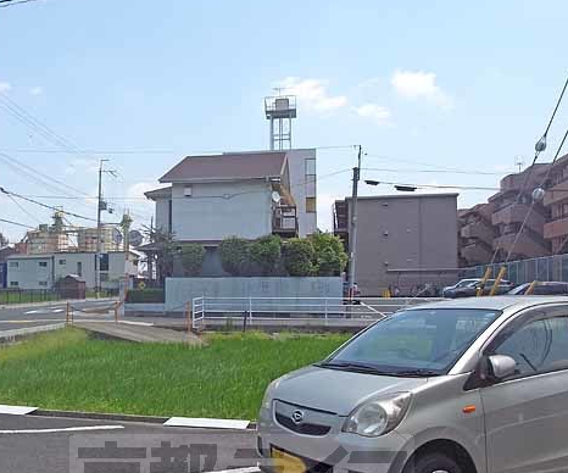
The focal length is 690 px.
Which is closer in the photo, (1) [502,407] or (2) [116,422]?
(1) [502,407]

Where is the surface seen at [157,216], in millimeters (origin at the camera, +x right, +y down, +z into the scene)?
(-7402, -1165, 39967)

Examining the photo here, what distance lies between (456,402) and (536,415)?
70 centimetres

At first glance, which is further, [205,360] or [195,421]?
[205,360]

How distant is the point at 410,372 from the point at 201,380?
253 inches

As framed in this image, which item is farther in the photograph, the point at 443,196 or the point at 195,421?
the point at 443,196

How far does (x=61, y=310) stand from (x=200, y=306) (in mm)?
15703

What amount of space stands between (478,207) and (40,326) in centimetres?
4666

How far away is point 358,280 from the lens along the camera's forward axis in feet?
179

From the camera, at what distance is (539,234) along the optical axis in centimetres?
5048

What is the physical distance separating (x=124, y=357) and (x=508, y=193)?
152 feet

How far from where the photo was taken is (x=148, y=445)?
668 centimetres

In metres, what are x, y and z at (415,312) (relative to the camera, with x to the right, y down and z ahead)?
(1.07, 0.63, 5.66)

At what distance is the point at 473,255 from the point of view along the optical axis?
6082 cm

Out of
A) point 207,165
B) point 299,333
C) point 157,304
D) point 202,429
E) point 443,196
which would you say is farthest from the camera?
point 443,196

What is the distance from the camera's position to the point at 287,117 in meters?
57.3

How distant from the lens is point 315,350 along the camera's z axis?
15219 millimetres

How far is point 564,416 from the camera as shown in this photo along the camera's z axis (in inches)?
191

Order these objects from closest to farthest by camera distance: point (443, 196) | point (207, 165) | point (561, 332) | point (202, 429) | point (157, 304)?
point (561, 332), point (202, 429), point (157, 304), point (207, 165), point (443, 196)

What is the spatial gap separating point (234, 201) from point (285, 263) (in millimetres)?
6645

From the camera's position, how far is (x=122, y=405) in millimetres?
8864

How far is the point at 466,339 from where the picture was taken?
4.88 meters

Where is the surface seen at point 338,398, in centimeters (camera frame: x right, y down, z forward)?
(35, 106, 447)
